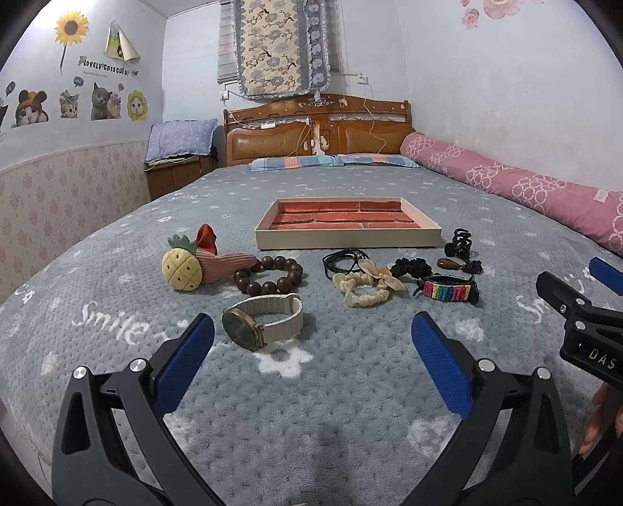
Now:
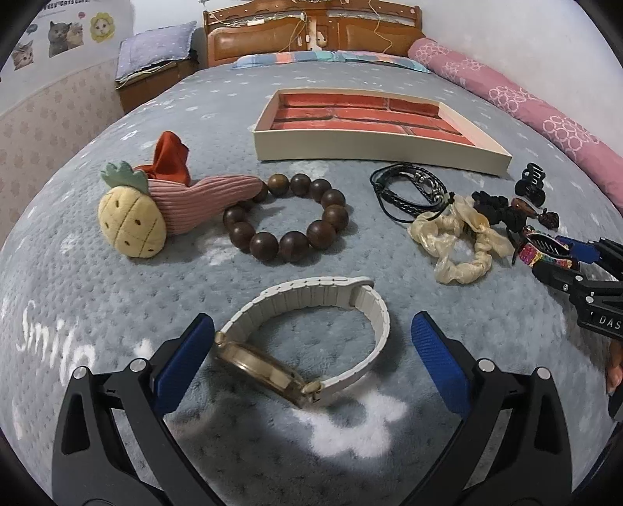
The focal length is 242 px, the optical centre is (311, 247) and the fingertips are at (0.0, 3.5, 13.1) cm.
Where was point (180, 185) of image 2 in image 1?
[212, 254]
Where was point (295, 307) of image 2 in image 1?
[264, 311]
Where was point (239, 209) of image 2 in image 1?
[243, 272]
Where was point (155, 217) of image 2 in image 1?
[198, 268]
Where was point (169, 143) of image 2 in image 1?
[207, 231]
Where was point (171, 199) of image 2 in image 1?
[207, 261]
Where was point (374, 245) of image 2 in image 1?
[315, 292]
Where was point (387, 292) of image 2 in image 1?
[315, 310]
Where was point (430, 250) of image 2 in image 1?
[340, 288]
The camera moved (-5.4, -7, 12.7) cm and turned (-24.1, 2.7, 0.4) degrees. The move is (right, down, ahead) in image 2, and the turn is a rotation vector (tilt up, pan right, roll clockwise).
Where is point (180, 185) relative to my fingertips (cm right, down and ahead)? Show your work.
Match in image 1: (212, 254)
Lens distortion: too large to triangulate
Depth by eye ≈ 14.8 cm
Right of the camera ≈ -9.3 cm
Down from the camera ≈ -4.4 cm
Offset = (right, down, depth) − fingertips = (-9.3, -4.4, 14.8) − (0.0, 3.5, 13.1) = (-9.3, -7.9, 1.7) cm
Between the fingers? no
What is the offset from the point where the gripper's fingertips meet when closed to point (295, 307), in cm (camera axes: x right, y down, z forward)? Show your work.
Match in image 1: (264, 311)
Lens distortion: small
Without the rotation = (264, 311) rotated by (24.1, -2.7, -0.4) degrees = (253, 208)
Shift in y = 208 − 307 = -99 px
Pixels from centre = 208 − 247 = -39 px
Depth = (focal length × move down − pixels from centre × move ahead) ÷ shift = (242 × (-7) − (-39) × 12.7) ÷ (-99) = (-1694 − (-495.3)) ÷ (-99) = -1198.7 ÷ (-99) = 12.1 cm
Right of the camera = (x − centre x) × depth ÷ focal length = (295 − 311) × 12.1 ÷ 242 = -0.8 cm
Down from the camera = (y − centre y) × depth ÷ focal length = (307 − 247) × 12.1 ÷ 242 = 3.0 cm
Offset = (right, down, depth) − fingertips = (-0.8, 3.0, 12.1) − (0.0, 3.5, 13.1) = (-0.8, -0.5, -1.0) cm
Between the fingers? yes
